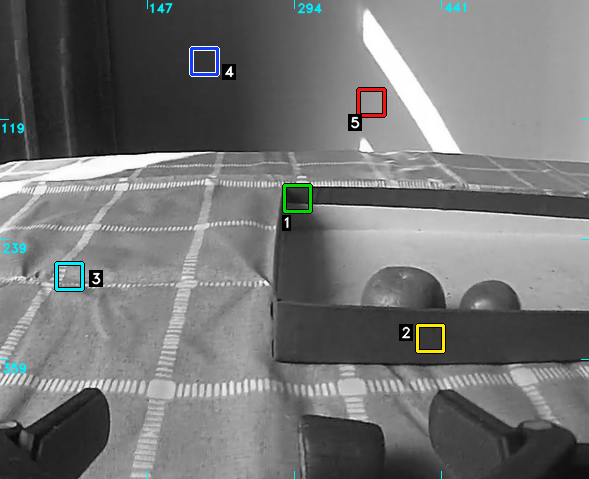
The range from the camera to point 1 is 16.5 in.
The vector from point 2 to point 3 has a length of 9.3 in.
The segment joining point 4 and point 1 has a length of 36.6 in.
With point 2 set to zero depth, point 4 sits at 38.6 in.
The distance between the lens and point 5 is 47.2 in.
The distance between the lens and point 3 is 13.4 in.
